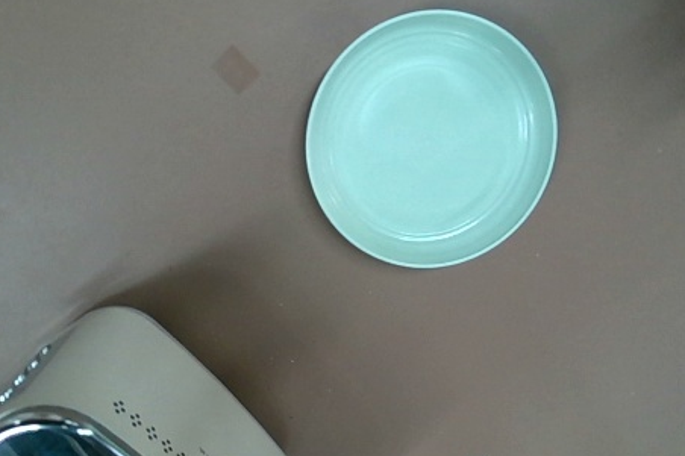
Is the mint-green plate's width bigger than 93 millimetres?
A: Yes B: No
A: Yes

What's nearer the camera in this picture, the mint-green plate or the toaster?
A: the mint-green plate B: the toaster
B: the toaster

